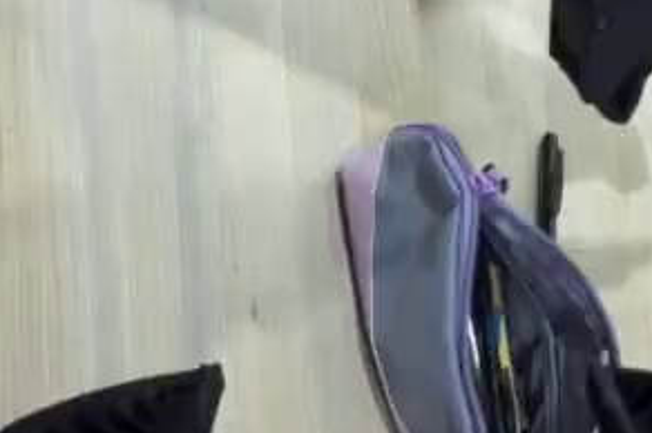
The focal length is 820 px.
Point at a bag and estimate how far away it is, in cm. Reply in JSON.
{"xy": [449, 355], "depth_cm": 42.6}
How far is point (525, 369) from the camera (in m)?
0.48
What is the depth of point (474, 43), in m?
0.55
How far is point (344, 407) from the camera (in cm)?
47.7
